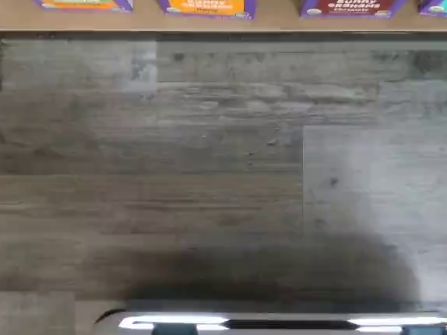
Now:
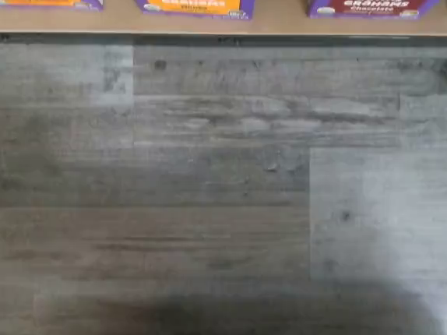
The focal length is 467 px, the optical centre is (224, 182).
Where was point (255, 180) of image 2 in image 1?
[257, 152]
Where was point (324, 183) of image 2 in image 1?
[315, 155]
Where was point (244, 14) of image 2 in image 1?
[247, 15]
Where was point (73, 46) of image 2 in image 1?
[107, 41]
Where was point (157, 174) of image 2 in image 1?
[176, 148]
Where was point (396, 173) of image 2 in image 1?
[375, 146]
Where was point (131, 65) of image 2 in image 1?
[154, 58]
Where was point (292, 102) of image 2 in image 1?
[289, 87]
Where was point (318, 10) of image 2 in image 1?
[308, 11]
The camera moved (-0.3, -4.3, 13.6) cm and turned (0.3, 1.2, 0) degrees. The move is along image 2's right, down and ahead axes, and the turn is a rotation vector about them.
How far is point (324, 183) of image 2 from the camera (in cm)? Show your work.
Same point in image 1: (315, 155)
Lens distortion: small
With the camera's turn undone = (315, 155) rotated by (-0.3, -1.2, 0) degrees = (305, 158)
Disparity in y = 158 − 183 = -25 px
Pixels from centre = 158 − 182 = -24 px
Depth = (focal length × move down − pixels from centre × move ahead) / disparity = (467 × (-4.3) − (-24) × 13.6) / (-25) = (-2008.1 − (-326.4)) / (-25) = -1681.7 / (-25) = 67.3 cm
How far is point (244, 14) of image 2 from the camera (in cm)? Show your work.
Same point in image 1: (247, 15)
Lens distortion: small
With the camera's turn undone = (247, 15) rotated by (-0.3, -1.2, 0) degrees = (237, 18)
Disparity in x = 237 − 244 = -7 px, too small to triangulate
Estimated depth ≈ 56.9 cm
